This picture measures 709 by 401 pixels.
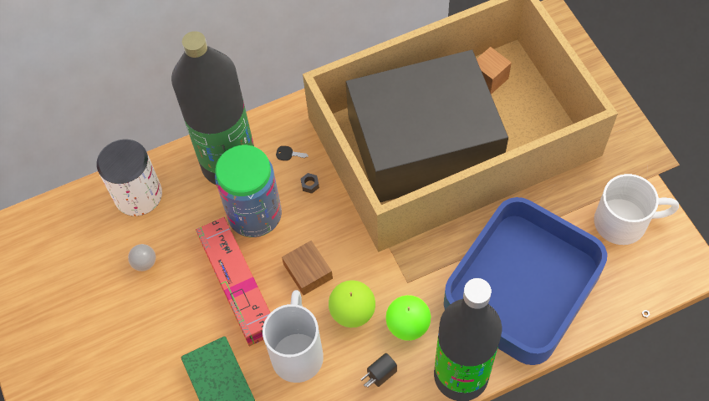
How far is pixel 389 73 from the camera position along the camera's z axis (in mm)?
1499

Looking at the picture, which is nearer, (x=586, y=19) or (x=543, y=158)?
(x=543, y=158)

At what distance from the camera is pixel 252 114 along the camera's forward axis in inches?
62.80

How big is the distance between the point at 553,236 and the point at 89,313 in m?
0.69

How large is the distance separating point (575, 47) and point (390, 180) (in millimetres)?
419

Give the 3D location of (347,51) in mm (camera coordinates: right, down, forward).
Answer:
(-15, -313, 2102)

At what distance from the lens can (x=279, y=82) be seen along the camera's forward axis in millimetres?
2088

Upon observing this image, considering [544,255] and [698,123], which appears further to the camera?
[698,123]

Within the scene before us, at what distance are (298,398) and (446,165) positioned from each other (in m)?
0.39

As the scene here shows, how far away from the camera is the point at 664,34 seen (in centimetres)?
266.5

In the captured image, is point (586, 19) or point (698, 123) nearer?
point (698, 123)

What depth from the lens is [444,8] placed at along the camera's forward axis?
6.984ft

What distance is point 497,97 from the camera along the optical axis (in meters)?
1.59

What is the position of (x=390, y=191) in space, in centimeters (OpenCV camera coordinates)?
(5.3, -1.3, 148.6)

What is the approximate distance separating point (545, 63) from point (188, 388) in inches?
28.94

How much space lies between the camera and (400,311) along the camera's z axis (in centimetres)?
137.1

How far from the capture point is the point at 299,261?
1443 mm

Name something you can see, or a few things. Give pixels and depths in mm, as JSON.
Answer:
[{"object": "tray", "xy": [531, 276], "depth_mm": 1445}, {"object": "key", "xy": [288, 153], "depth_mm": 1556}, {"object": "plug", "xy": [380, 371], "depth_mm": 1351}, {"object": "bottle", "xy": [467, 343], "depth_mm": 1189}]
